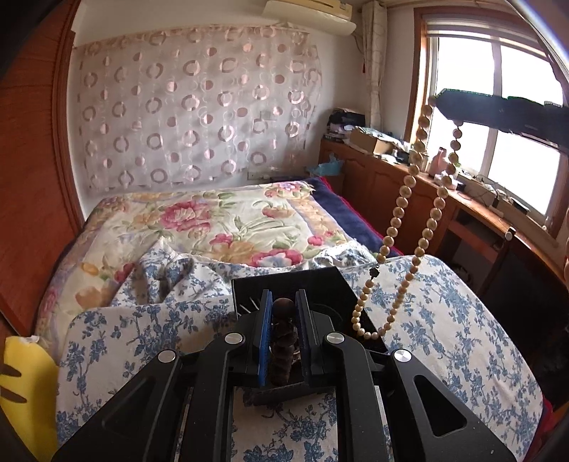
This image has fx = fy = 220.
| the point at (123,271) or the point at (215,208) farther away | The point at (215,208) |
| closest to lens, the point at (150,269) or the point at (243,331) | The point at (243,331) |
| the point at (127,243) minus the point at (193,356) depth | 27.4 inches |
| the point at (169,101) distance to camera | 53.2 inches |
| point-to-point distance the point at (123,271)–the point at (127,243) | 7.5 inches |
| 3D dist the point at (193,356) to the point at (150,269) | 25.8 inches |
